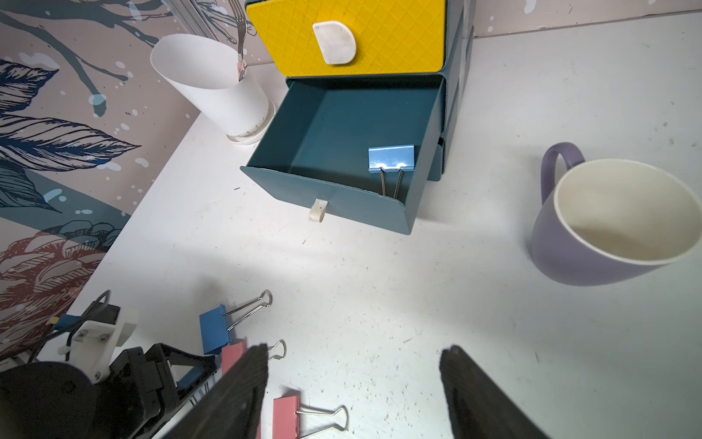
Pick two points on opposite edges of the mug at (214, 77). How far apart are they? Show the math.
Physical size ≈ 12.2 cm
Edges: (192, 103), (237, 53)
Apparent size = √((237 - 192)² + (103 - 53)²) = 67 px
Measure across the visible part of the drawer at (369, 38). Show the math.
Physical size ≈ 18.6 cm
Edges: (261, 38), (453, 38)
Apparent size = 453 - 261 = 192 px
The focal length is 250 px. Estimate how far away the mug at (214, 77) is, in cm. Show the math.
Depth = focal length · physical size / apparent size = 250 · 12.2 / 67 = 45.5 cm
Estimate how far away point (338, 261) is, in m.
0.339
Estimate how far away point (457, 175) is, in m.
0.343
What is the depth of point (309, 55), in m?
0.251
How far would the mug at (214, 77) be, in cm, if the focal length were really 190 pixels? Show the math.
Depth = focal length · physical size / apparent size = 190 · 12.2 / 67 = 34.6 cm
